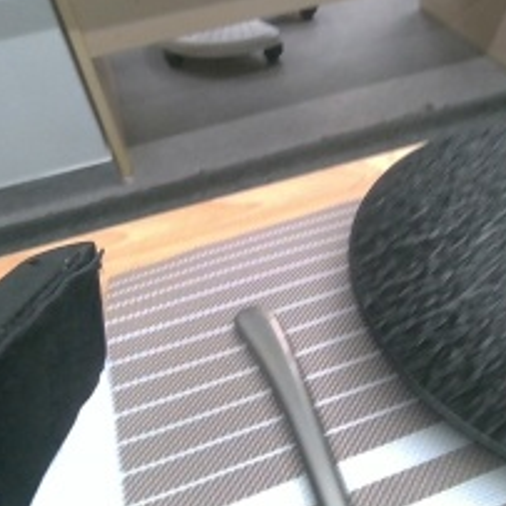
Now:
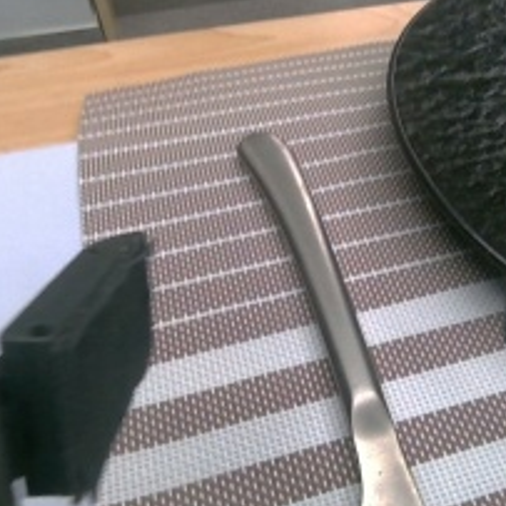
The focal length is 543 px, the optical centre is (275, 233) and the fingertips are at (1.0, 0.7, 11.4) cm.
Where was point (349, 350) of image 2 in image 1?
[333, 497]
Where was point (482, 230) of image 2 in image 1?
[428, 385]
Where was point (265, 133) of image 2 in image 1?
[256, 305]
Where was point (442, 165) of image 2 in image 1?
[395, 329]
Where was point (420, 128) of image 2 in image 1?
[376, 296]
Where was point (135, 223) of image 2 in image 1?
[156, 397]
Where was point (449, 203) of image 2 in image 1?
[401, 362]
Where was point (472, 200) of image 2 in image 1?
[420, 358]
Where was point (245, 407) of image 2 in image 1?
out of view
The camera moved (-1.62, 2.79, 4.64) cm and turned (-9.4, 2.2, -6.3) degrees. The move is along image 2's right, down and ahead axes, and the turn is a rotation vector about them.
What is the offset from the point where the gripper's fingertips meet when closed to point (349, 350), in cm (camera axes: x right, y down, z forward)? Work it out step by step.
Same point in image 1: (333, 497)
Lens distortion: small
Corrected for the turn = (333, 497) rotated by (9.4, -2.2, 6.3) degrees = (286, 397)
Shift in x = 286 - 349 = -63 px
Pixels from centre = 286 - 275 = 11 px
Depth = (focal length * move right - pixels from centre * move ahead) / shift = (543 * (-1.62) - 11 * 4.64) / (-63) = (-879.66 - 51.04) / (-63) = -930.7 / (-63) = 14.8 cm
Right of the camera = (x - centre x) * depth / focal length = (349 - 275) * 14.8 / 543 = 2.0 cm
Down from the camera = (y - centre y) * depth / focal length = (350 - 233) * 14.8 / 543 = 3.2 cm
From the fingertips = (right, down, depth) - fingertips = (2.0, 3.2, 14.8) - (1.0, 0.7, 11.4) = (1.0, 2.5, 3.4) cm
Would closing now pinch that exact spot? no
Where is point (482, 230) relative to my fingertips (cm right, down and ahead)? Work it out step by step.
Same point in image 1: (428, 385)
Lens distortion: small
Corrected for the turn = (428, 385) rotated by (9.4, -2.2, 6.3) degrees = (389, 305)
Shift in x = 389 - 482 = -93 px
Pixels from centre = 389 - 275 = 114 px
Depth = (focal length * move right - pixels from centre * move ahead) / shift = (543 * (-1.62) - 114 * 4.64) / (-93) = (-879.66 - 528.96) / (-93) = -1408.62 / (-93) = 15.1 cm
Right of the camera = (x - centre x) * depth / focal length = (482 - 275) * 15.1 / 543 = 5.8 cm
Down from the camera = (y - centre y) * depth / focal length = (230 - 233) * 15.1 / 543 = -0.1 cm
From the fingertips = (right, down, depth) - fingertips = (5.8, -0.1, 15.1) - (1.0, 0.7, 11.4) = (4.8, -0.8, 3.7) cm
Would closing now pinch that exact spot? no
